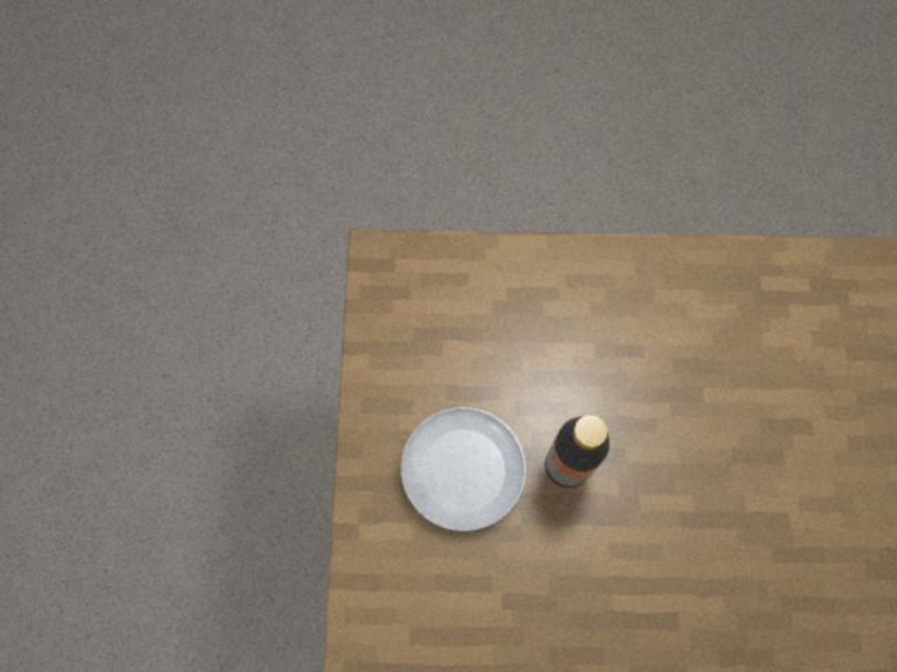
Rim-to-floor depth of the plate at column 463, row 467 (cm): 1.6
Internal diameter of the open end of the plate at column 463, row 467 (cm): 13.3
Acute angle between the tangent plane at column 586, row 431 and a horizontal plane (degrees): 0
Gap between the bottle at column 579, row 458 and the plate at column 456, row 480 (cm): 2.4
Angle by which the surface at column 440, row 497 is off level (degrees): 2
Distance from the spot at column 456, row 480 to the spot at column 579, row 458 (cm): 16.9
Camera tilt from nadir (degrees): 20
